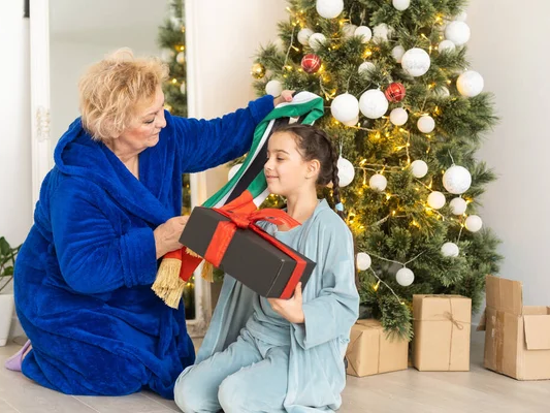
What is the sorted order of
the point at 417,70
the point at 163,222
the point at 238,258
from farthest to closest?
the point at 417,70 > the point at 163,222 > the point at 238,258

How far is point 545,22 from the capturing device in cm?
334

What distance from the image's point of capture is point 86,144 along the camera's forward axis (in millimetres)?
2453

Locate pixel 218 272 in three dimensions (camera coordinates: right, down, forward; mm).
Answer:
(-246, 284, 3420)

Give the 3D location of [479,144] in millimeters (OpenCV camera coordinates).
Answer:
(852, -260, 3297)

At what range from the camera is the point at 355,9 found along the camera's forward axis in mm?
3208

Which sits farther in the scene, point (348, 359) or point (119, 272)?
point (348, 359)

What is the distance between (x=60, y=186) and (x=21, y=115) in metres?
1.23

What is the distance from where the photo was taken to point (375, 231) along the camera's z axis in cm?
306

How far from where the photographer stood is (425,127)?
307cm

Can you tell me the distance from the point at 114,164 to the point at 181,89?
126cm

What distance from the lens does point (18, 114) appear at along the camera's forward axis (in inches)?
135

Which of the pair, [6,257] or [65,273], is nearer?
[65,273]

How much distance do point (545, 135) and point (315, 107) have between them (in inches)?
49.2

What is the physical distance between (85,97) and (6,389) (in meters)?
0.96

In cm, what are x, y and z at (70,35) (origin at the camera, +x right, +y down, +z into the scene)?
(-88, -74, 339)

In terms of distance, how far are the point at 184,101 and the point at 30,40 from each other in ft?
2.37

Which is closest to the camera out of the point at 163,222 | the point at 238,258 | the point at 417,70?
the point at 238,258

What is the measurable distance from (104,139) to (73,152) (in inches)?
4.0

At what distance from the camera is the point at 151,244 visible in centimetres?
234

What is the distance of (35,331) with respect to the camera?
252cm

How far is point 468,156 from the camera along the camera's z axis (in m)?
3.36

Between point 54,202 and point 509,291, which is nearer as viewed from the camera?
point 54,202
